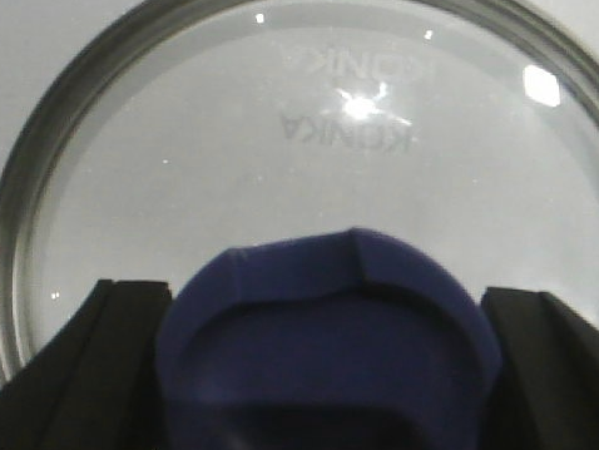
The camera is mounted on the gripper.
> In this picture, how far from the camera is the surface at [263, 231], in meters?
0.161 m.
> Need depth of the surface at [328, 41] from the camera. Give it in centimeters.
15.0 cm.
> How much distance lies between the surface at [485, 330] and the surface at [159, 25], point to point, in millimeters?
104 mm.
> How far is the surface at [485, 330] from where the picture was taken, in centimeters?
8.9 cm.
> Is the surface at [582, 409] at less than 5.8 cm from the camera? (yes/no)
No.
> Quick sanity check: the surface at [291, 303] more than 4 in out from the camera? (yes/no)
No.
